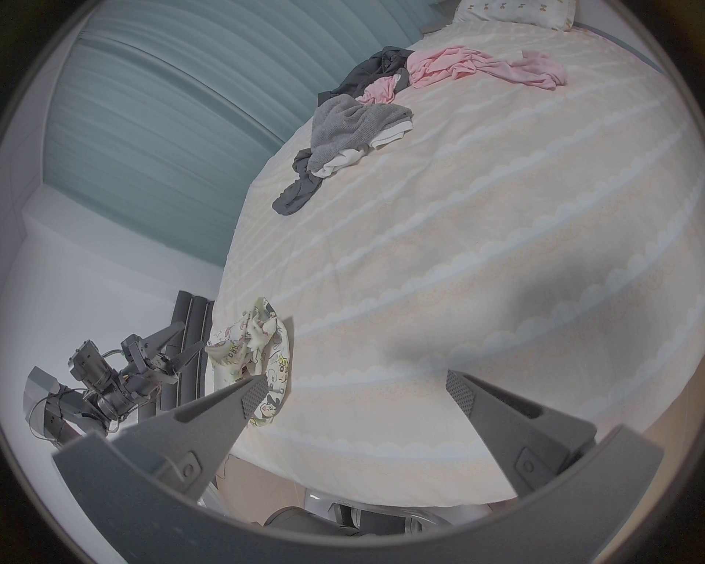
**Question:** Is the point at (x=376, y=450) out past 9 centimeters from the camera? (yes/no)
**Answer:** Yes

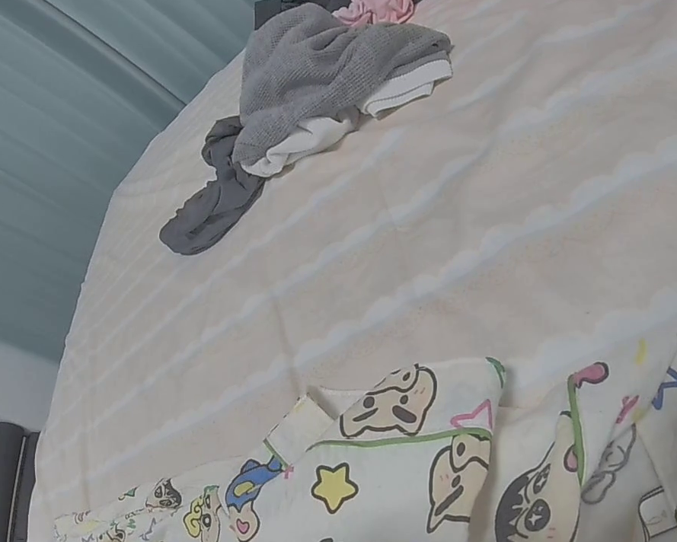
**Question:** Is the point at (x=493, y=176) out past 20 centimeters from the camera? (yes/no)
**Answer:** Yes

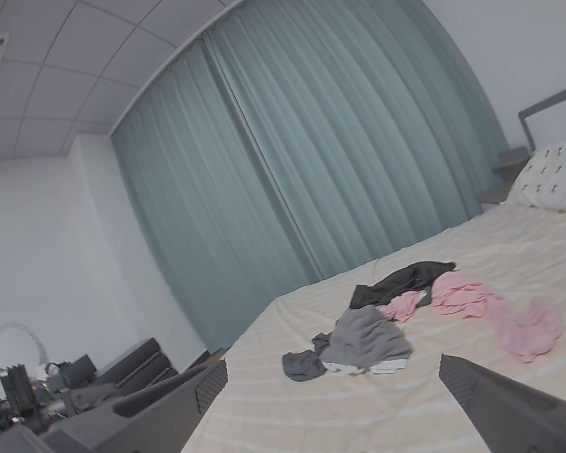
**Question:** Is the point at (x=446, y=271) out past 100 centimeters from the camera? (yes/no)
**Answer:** No

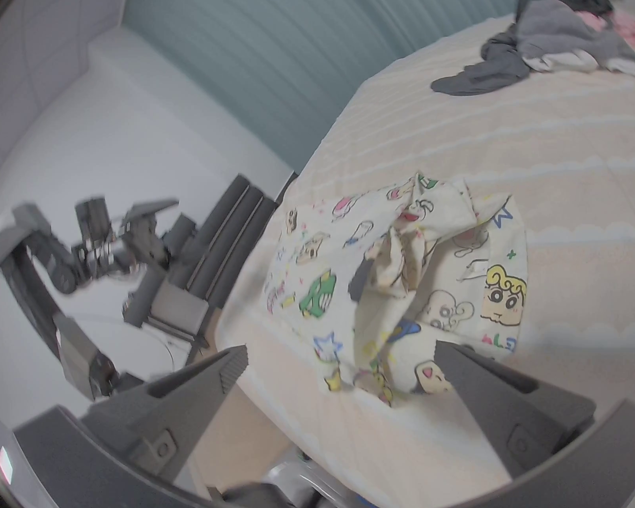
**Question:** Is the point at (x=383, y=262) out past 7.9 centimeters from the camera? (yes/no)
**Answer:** Yes

